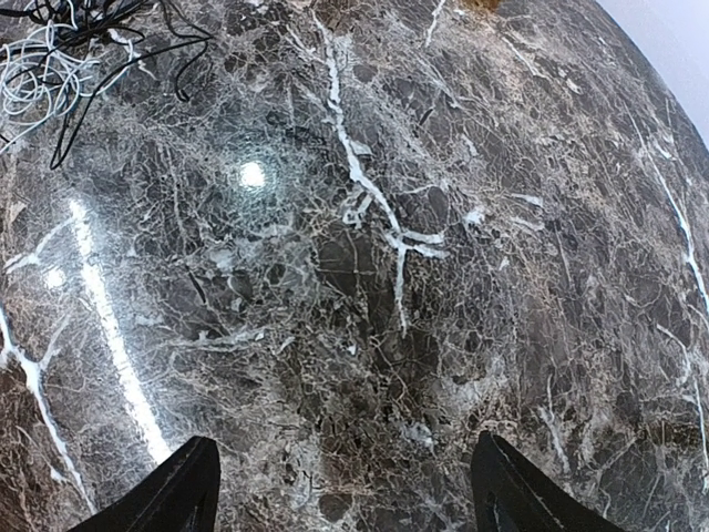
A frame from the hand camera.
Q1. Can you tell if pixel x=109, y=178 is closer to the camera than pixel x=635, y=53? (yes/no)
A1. yes

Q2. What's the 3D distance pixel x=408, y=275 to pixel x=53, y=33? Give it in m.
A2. 0.330 m

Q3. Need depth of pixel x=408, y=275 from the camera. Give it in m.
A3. 0.191 m

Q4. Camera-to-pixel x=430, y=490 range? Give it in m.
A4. 0.165 m

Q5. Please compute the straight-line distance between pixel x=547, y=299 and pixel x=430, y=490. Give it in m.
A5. 0.122 m

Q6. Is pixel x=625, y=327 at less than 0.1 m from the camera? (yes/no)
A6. no

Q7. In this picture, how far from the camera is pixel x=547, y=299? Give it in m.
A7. 0.195 m

